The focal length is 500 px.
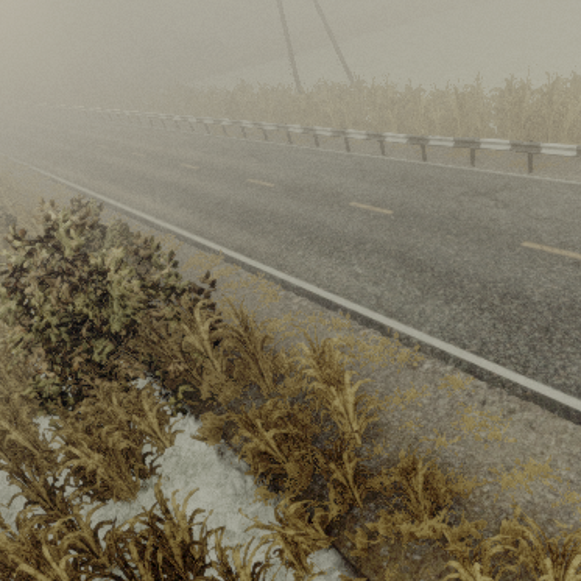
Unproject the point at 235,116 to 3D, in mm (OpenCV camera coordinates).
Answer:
(-2725, -9414, 30065)

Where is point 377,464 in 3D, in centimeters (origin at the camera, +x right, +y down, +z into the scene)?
(129, 258, 698)

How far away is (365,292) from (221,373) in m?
3.52

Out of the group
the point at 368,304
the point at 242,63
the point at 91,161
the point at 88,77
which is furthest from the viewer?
the point at 88,77

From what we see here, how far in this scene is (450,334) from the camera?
881 cm

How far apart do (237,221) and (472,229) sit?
762 cm

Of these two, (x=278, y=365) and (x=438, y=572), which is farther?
(x=278, y=365)

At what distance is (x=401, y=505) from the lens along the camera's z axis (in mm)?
6275

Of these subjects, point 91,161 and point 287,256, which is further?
point 91,161

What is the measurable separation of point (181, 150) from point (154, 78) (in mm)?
31059

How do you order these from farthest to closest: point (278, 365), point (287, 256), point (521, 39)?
point (521, 39) > point (287, 256) > point (278, 365)

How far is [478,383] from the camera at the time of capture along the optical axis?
25.3 feet

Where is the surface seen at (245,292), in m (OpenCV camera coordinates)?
(-1.04, 0.10, 12.84)

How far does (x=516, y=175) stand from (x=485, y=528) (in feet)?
37.3

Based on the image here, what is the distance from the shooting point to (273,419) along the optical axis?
682cm

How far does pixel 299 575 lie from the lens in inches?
234

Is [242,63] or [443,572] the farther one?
[242,63]

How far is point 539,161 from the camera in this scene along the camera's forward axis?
49.2 feet

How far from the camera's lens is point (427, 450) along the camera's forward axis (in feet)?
22.4
